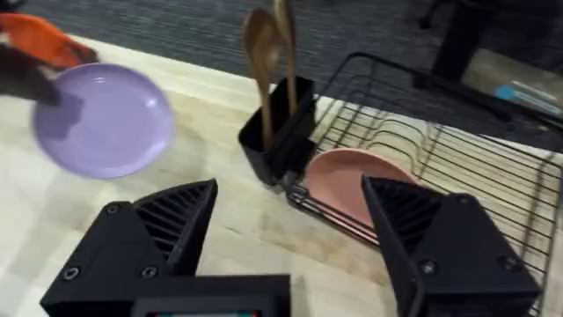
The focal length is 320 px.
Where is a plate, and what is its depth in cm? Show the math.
Pixel: (106, 119)
Edges: (55, 81), (151, 161)
Size in the image = sqrt((151 - 55)^2 + (161 - 81)^2) = 125 px
Actual size ≈ 16.5 cm
Distance = focal length * actual size / size in the image = 320 * 16.5 / 125 = 42.2 cm
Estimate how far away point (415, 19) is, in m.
2.147
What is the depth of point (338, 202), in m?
0.473
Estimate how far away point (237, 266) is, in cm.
48.2
